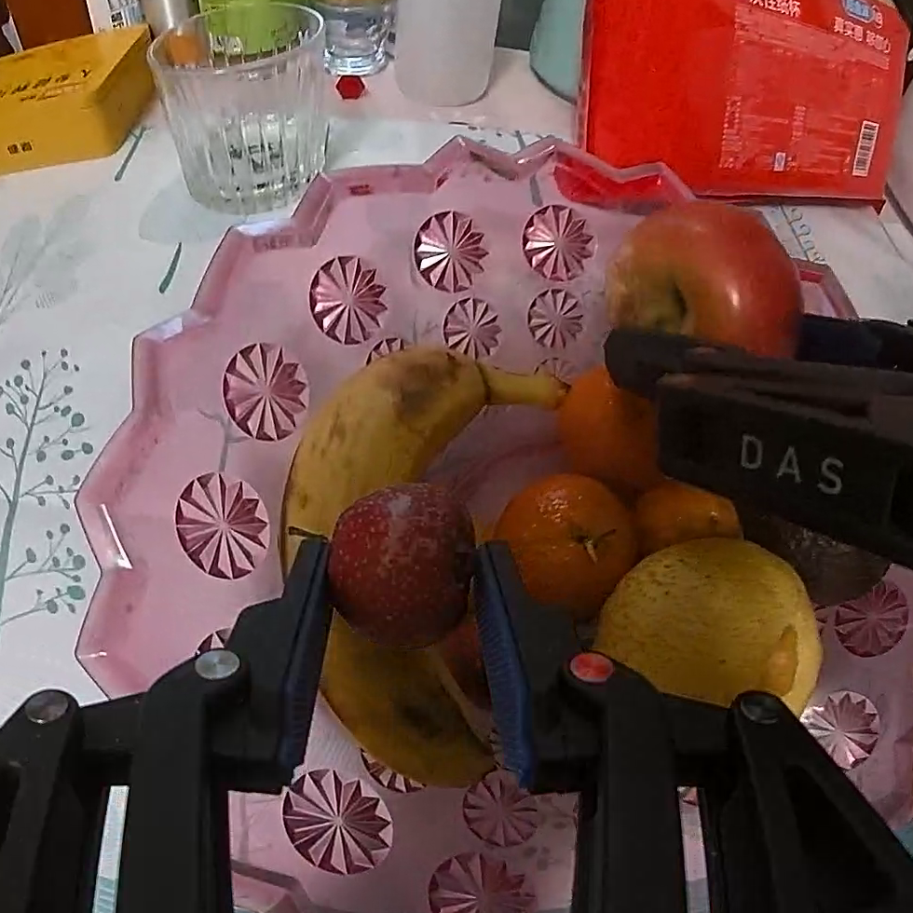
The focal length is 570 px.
Prompt: Tearing strips off a print of this image starting at its bottom, which of the banana or the white squeeze bottle @ <450, 6> is torn away first?
Response: the banana

Prompt: Shove the yellow pear toward the small dark red fruit @ <401, 566>: does it go left or right in this picture?
Response: left

Prompt: To shove the yellow pear toward the middle of the image, which side of it do you press on, right or left?
Response: right

Prompt: If this image were a map with north pointing down, which of the white squeeze bottle @ <450, 6> or the yellow pear would lie further north?
Response: the yellow pear

Prompt: Is it false that the yellow box @ <26, 109> sits right of the photo's centre?
Response: yes

